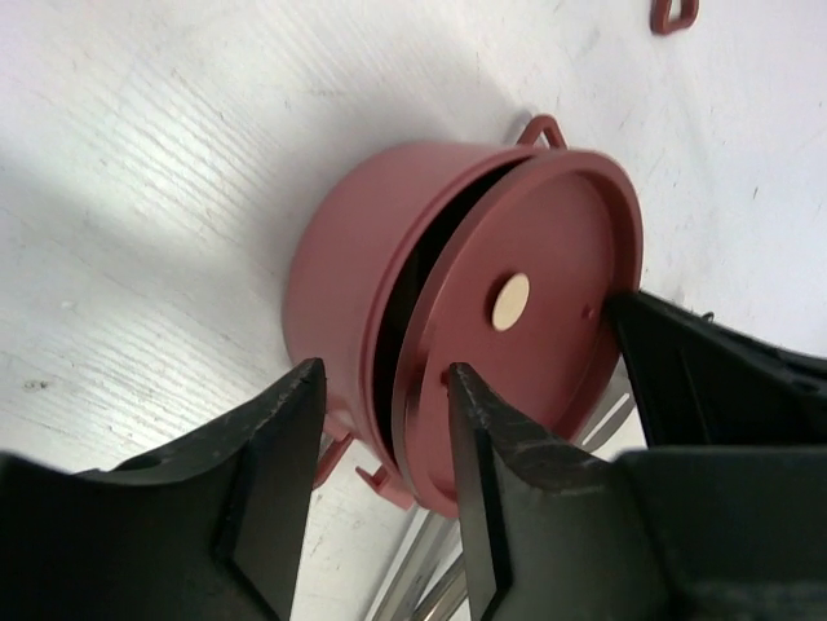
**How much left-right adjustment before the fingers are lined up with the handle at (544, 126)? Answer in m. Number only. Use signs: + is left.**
-0.075

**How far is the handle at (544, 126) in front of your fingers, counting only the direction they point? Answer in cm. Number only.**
15.2

